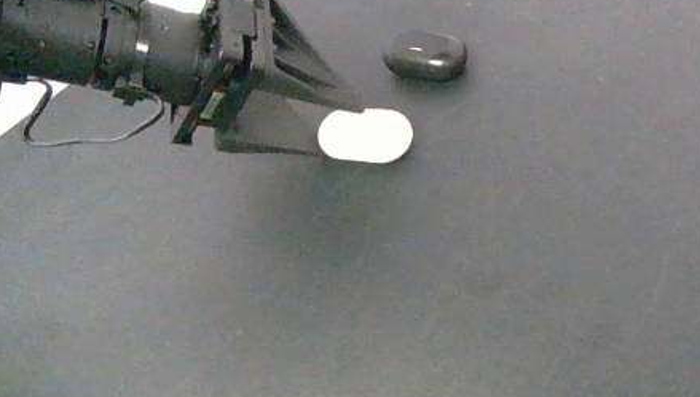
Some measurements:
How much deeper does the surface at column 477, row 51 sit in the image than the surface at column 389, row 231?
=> ~8.8 centimeters
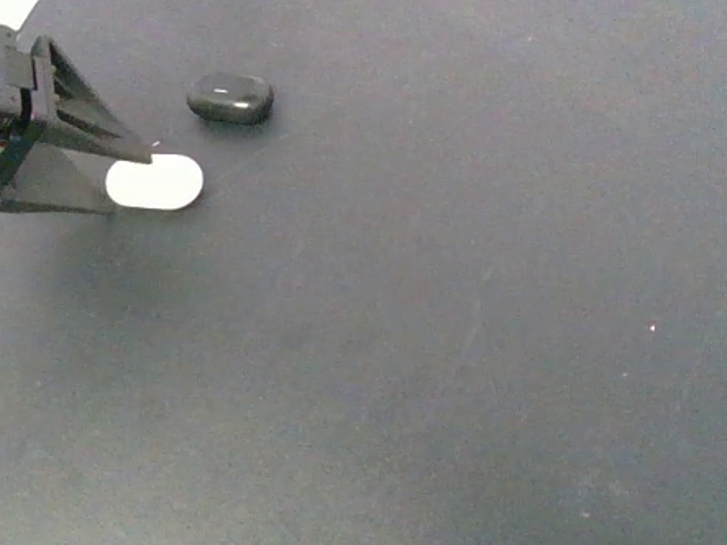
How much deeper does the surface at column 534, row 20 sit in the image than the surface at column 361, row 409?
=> ~17.7 centimeters
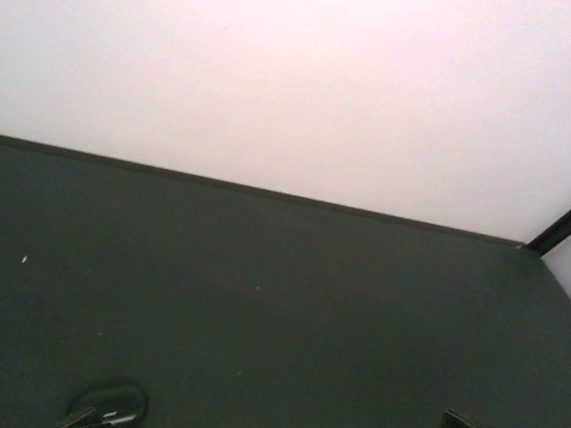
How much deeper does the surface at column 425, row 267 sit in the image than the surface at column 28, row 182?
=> ~17.7 centimeters
